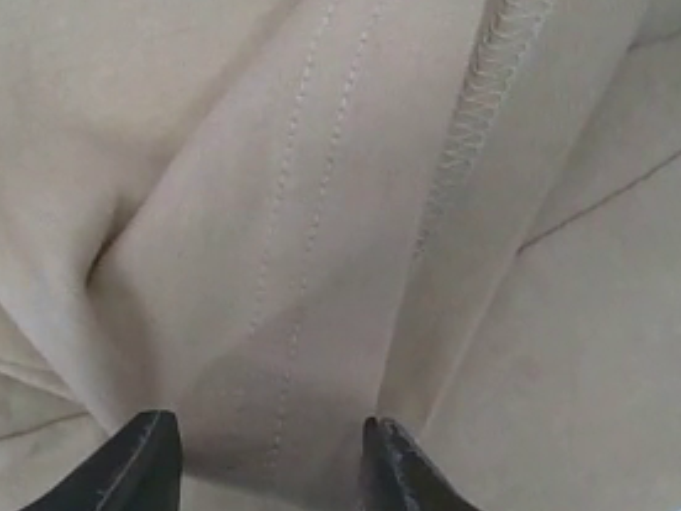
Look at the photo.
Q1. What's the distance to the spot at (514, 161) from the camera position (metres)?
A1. About 0.162 m.

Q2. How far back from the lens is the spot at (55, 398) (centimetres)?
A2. About 16.7 cm.

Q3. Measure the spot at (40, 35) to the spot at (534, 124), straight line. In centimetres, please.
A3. About 8.4 cm.

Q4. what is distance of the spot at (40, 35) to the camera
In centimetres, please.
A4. About 16.2 cm.

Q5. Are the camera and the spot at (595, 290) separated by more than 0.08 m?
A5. Yep.

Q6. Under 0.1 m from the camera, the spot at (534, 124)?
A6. Nope.

